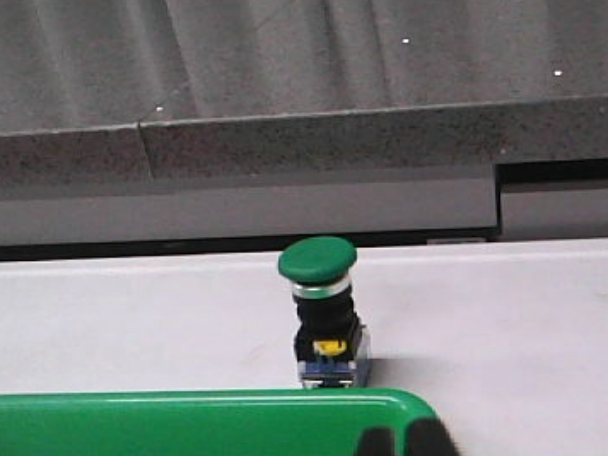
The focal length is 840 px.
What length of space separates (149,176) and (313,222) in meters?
0.112

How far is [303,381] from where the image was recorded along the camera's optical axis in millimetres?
419

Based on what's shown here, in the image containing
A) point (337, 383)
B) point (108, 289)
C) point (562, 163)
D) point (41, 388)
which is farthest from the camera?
point (108, 289)

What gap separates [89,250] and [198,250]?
0.082 m

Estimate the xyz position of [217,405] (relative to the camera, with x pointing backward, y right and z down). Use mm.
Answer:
(-394, -40, 82)

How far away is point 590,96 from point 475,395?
0.195 m

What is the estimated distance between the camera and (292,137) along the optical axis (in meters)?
0.536

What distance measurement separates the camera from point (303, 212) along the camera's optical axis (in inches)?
22.68

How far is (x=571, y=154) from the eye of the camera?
0.497 meters

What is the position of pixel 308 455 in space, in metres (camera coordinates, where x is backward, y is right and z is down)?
(-0.385, 0.002, 0.104)

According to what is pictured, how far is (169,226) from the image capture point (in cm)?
60.2

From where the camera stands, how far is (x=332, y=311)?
0.401 meters

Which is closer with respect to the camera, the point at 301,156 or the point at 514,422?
the point at 514,422

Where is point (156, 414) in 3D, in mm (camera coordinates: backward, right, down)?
(-402, -69, 87)

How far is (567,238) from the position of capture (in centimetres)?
54.1

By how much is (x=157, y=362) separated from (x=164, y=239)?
144 mm

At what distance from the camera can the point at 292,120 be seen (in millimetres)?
532

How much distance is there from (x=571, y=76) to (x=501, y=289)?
0.146 m

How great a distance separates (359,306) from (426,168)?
0.102 metres

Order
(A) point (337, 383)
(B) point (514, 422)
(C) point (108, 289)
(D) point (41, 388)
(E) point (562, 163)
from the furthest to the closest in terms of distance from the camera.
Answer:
(C) point (108, 289) > (E) point (562, 163) > (D) point (41, 388) > (A) point (337, 383) > (B) point (514, 422)

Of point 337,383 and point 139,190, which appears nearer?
point 337,383

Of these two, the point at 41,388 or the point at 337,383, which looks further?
the point at 41,388

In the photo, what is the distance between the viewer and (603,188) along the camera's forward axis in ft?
1.700
